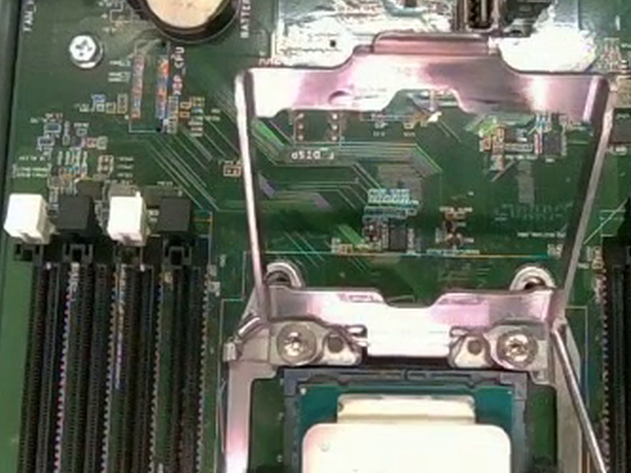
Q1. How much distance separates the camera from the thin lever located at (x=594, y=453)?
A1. 153 mm.

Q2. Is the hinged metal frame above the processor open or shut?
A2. The hinged metal frame is open.

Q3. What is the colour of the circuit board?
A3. The circuit board is green.

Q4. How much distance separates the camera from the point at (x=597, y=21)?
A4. 168 mm.

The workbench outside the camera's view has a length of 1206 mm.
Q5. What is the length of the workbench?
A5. The workbench is 1206 mm long.

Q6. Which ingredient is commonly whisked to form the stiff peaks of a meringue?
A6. Egg whites

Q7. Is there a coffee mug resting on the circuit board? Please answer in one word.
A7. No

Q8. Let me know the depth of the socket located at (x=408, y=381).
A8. 159 mm.

